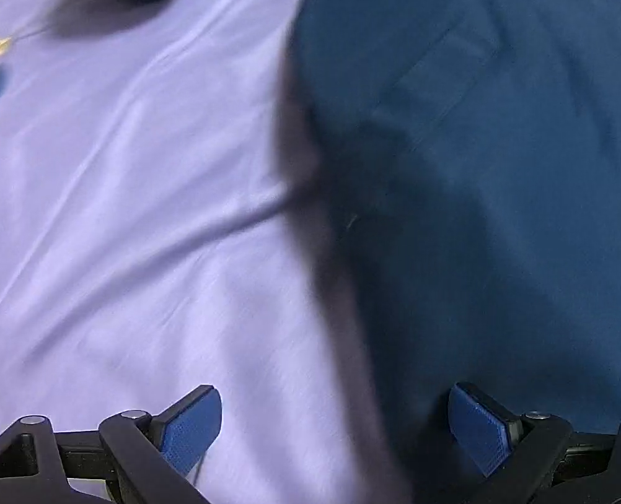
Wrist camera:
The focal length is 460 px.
In terms of depth, which comes first from the camera: the spot at x=491, y=493 or the spot at x=276, y=488? Answer in a sentence. Answer: Of the spot at x=491, y=493 and the spot at x=276, y=488, the lower depth value goes to the spot at x=491, y=493.
The spot at x=392, y=347 nearer to the lens than the spot at x=105, y=80? Answer: Yep
In terms of depth, which comes first from the camera: the spot at x=295, y=307 or the spot at x=483, y=358? Answer in a sentence. Answer: Between the spot at x=295, y=307 and the spot at x=483, y=358, the one that comes first in depth is the spot at x=483, y=358.
Is the spot at x=326, y=371 in excess of 40 centimeters from the lens? Answer: Nope
